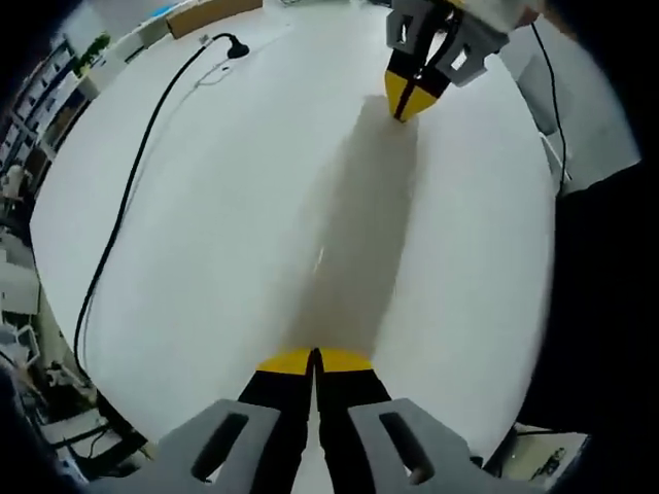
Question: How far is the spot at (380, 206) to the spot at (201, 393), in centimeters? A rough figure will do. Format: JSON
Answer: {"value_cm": 22}

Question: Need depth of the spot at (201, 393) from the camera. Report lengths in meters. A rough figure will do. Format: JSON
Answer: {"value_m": 0.14}

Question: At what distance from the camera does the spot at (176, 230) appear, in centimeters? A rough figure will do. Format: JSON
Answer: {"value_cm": 17}

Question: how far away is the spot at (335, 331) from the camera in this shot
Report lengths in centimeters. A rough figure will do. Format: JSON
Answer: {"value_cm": 15}

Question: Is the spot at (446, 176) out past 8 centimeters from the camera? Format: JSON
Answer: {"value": true}

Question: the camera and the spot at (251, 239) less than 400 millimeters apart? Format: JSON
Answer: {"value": true}

